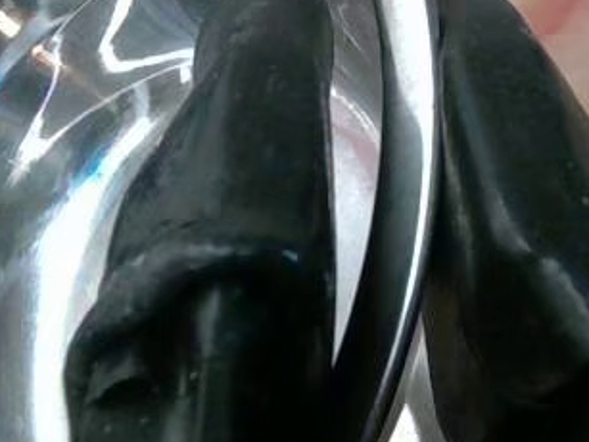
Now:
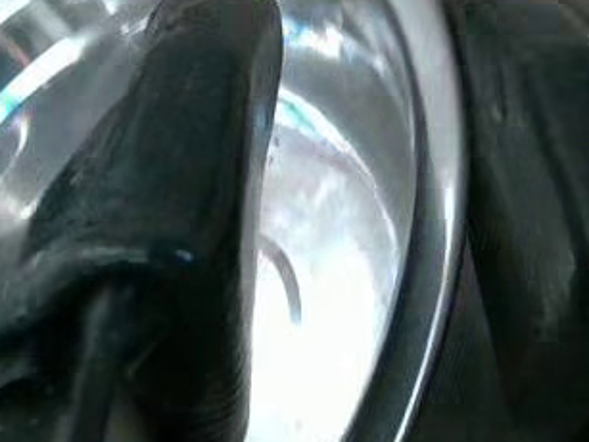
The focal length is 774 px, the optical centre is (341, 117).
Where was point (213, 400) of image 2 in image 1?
on the gripper
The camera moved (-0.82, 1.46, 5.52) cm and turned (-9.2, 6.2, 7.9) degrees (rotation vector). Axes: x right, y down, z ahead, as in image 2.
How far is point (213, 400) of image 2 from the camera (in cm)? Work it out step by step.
Same point in image 1: it moves with the camera, so can't triangulate
Estimated depth ~ 6.7 cm
